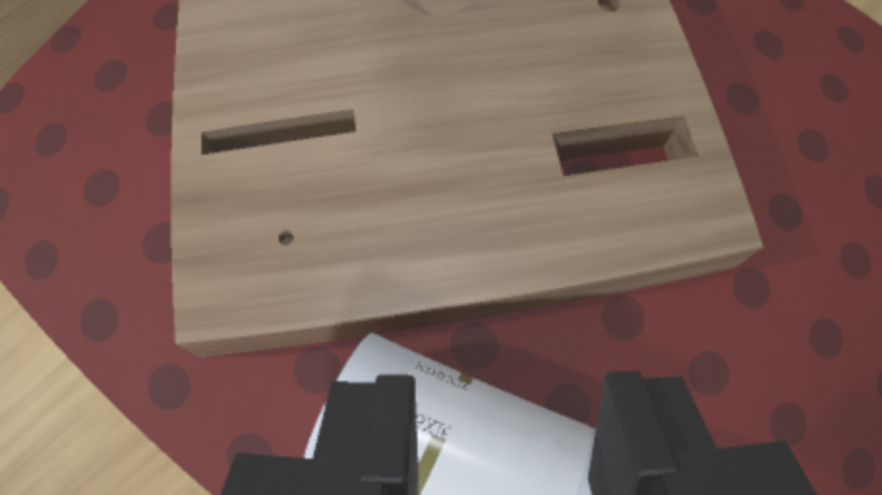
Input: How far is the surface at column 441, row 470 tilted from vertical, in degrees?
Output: Approx. 78°.
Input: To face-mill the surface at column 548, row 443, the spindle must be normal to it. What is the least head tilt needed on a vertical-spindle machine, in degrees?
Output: Approx. 33°.
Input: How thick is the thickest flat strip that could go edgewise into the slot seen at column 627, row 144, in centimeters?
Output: Approx. 1.6 cm.
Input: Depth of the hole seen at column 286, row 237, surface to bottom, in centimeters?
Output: Approx. 0.6 cm.
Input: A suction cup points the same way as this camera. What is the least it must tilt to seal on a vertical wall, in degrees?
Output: Approx. 71°.
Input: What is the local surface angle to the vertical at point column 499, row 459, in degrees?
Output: Approx. 81°.
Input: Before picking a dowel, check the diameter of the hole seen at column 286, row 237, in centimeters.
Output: Approx. 0.5 cm.
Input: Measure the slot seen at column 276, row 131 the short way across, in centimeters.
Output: Approx. 0.9 cm.
